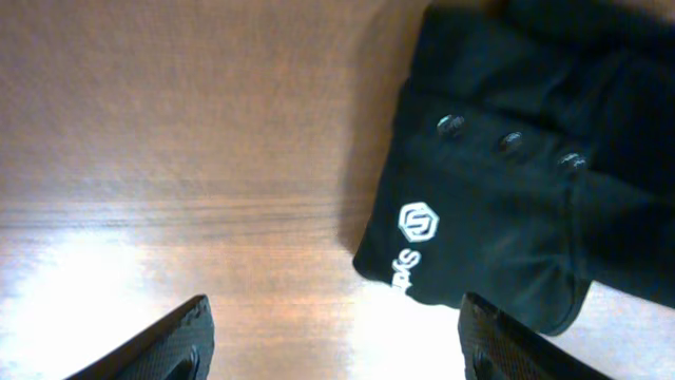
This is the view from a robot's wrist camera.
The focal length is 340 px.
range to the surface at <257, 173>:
0.23 m
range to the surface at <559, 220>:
0.21 m
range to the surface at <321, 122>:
0.22 m
